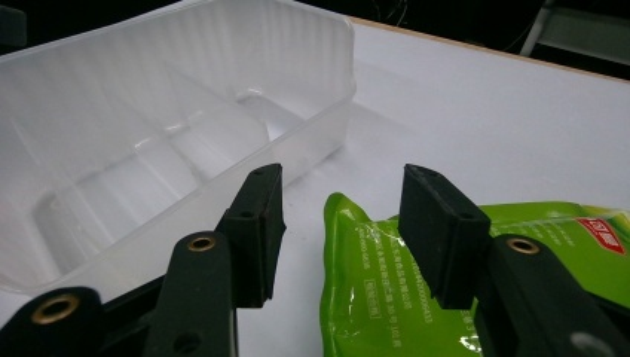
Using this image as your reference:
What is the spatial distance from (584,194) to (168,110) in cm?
32.0

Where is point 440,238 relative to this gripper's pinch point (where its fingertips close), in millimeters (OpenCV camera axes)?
(21, 8, -36)

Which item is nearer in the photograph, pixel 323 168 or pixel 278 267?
pixel 278 267

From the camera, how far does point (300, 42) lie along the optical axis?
0.26 meters

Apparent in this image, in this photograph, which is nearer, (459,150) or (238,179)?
(238,179)

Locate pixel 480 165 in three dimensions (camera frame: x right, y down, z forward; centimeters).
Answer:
(13.0, -1.0, 25.1)

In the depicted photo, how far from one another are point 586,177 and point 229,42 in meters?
0.30

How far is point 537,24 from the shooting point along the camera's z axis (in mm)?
1365

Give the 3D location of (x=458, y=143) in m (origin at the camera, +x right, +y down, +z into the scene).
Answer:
(0.121, -0.029, 0.271)

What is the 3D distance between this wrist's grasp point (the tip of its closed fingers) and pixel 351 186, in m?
0.13

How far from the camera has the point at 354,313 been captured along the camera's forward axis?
0.467 feet

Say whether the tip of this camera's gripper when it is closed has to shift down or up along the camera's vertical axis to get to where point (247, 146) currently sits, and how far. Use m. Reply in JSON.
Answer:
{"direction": "up", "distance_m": 0.029}

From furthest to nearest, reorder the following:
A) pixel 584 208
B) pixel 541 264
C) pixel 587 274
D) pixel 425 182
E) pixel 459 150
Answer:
pixel 459 150
pixel 584 208
pixel 587 274
pixel 425 182
pixel 541 264

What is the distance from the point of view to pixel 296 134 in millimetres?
202

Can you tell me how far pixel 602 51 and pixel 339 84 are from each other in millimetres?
1627

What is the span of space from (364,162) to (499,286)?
7.66 inches

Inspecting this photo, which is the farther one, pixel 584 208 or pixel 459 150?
pixel 459 150

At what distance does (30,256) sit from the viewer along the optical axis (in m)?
0.19

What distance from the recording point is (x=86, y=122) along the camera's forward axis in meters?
0.21

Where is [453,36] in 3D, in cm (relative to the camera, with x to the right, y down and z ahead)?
(73.3, -74.4, 168.7)

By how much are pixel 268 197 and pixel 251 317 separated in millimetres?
117

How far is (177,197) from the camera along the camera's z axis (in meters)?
0.23

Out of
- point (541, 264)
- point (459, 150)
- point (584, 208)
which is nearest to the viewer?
point (541, 264)

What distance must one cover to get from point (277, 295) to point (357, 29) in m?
0.39

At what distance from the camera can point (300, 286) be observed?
184mm

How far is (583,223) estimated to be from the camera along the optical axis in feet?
0.57

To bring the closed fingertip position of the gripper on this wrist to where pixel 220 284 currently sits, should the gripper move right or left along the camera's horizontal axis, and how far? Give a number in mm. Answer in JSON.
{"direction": "left", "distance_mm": 26}
